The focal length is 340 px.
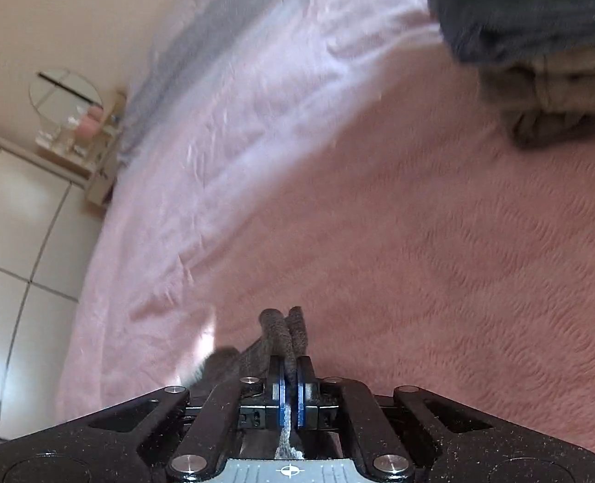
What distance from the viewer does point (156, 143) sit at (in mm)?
868

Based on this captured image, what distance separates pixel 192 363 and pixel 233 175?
0.23 metres

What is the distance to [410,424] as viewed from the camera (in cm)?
7.1

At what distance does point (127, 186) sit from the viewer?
0.91 meters

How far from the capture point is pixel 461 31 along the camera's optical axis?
0.12 metres

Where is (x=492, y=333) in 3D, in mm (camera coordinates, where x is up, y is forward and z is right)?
(-41, 140, 93)

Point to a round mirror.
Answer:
(76, 112)

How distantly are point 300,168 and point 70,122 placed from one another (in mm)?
2030

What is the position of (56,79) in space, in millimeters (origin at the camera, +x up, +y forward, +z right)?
(981, 1447, -1346)

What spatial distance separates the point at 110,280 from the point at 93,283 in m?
0.15

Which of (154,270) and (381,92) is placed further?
(154,270)

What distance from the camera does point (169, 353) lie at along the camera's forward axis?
34.9 cm

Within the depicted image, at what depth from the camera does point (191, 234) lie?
419 mm

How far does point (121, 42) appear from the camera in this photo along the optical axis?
1388 mm

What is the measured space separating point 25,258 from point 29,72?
109.5cm

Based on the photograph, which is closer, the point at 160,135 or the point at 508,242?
the point at 508,242

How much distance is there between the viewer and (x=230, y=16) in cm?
88.8

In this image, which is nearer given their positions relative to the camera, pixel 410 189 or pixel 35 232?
pixel 410 189
